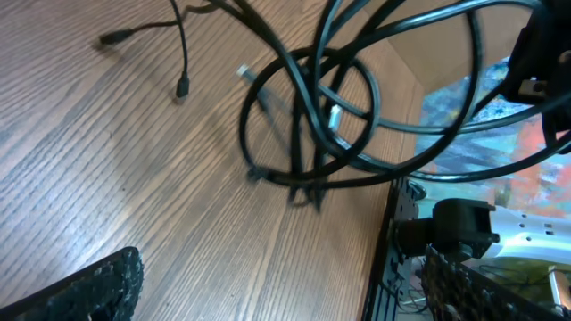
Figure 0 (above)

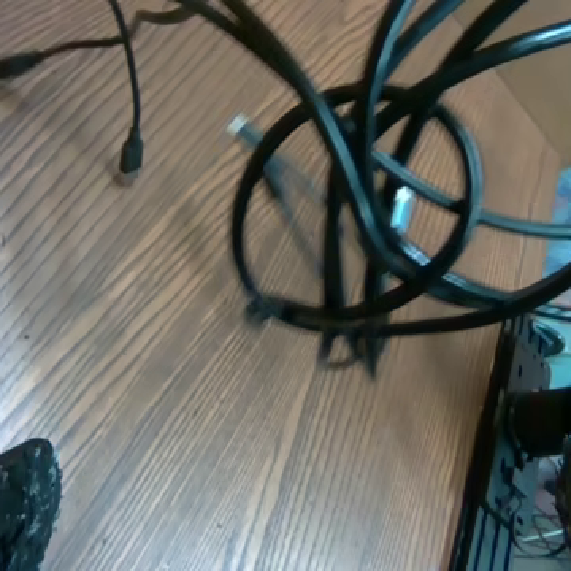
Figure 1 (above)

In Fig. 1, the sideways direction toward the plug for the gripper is left.
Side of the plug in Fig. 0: left.
